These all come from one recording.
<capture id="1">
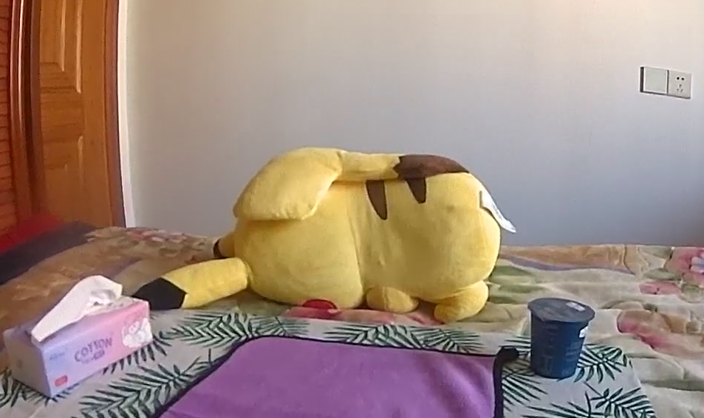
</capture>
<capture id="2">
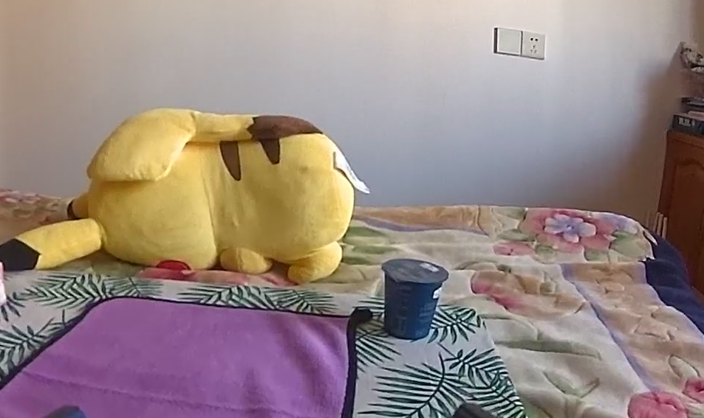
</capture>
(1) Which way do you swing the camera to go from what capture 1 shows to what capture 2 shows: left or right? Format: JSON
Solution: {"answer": "right"}
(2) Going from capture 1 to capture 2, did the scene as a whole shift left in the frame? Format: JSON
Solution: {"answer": "yes"}
